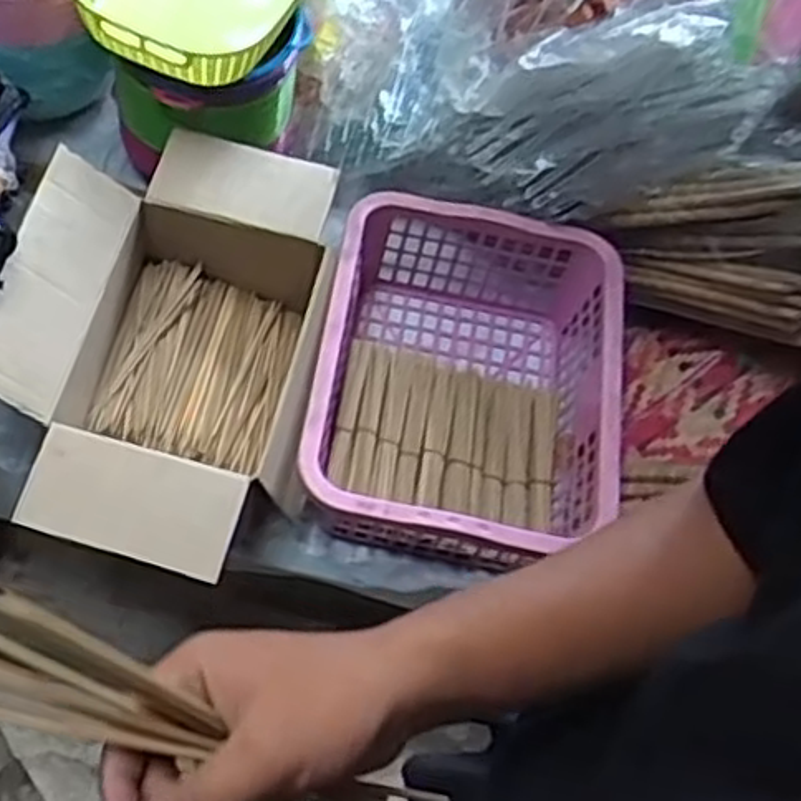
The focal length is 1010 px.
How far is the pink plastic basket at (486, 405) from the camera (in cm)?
109.2
